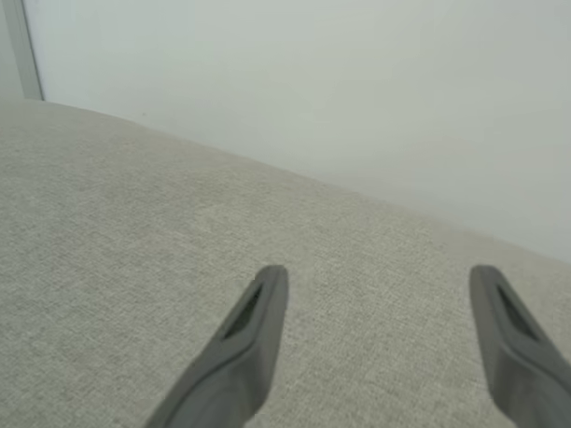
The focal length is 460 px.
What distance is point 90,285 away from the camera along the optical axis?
237mm

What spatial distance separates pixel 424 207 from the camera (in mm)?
539

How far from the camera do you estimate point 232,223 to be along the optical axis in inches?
11.93

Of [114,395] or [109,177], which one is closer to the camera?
[114,395]

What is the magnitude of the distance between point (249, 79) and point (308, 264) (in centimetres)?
43.6

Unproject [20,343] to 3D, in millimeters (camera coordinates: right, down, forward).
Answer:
(-107, 53, 201)

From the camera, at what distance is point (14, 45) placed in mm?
887

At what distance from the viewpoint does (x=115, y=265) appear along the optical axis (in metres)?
0.25

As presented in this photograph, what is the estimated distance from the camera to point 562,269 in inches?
11.28

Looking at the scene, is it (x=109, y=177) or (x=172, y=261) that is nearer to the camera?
(x=172, y=261)

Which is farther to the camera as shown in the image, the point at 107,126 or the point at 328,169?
the point at 328,169

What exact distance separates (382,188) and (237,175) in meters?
0.23

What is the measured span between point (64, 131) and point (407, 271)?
356mm

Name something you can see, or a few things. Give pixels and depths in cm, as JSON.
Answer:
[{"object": "pale wall", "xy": [523, 62], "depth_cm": 42.7}]

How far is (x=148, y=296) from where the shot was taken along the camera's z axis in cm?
23.1

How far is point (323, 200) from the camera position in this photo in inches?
14.24

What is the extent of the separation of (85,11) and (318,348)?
2.527 feet

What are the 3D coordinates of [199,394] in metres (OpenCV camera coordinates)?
(-0.014, 0.030, 0.077)
